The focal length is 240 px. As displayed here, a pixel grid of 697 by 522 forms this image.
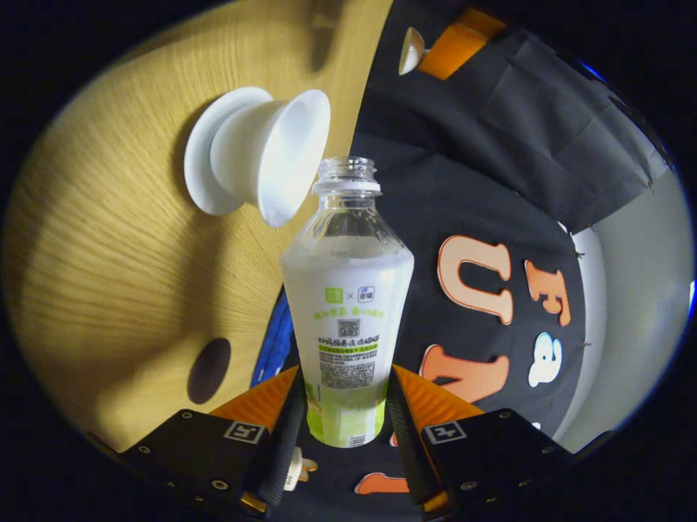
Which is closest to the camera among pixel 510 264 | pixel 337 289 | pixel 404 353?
pixel 337 289

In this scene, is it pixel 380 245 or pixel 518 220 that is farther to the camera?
pixel 518 220

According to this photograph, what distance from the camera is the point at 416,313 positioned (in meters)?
0.41

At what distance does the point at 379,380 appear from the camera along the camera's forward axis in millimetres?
82

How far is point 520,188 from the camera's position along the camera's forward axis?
0.61 meters

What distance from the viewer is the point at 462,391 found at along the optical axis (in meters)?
0.33

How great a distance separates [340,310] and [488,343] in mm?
472

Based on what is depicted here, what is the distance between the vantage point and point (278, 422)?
6.6cm

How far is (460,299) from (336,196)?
44.1 cm

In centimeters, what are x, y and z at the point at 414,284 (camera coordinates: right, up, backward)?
(13.0, -5.2, -43.4)

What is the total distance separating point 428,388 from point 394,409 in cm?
1.9

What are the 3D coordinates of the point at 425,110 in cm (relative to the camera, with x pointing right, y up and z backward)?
(22.2, 48.9, -49.6)

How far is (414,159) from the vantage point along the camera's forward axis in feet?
1.98

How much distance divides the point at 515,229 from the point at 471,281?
0.30 m

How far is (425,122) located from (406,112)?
67 millimetres

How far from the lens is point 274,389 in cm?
9.0

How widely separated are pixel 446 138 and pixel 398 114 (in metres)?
0.17

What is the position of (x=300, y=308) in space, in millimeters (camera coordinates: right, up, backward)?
(-15, -17, -71)

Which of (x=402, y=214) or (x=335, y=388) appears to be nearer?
(x=335, y=388)

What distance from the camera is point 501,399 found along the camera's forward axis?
0.33 meters

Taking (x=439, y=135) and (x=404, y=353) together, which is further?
(x=439, y=135)

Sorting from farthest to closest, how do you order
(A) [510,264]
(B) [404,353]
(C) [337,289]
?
1. (A) [510,264]
2. (B) [404,353]
3. (C) [337,289]

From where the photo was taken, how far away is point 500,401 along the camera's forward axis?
0.32 m
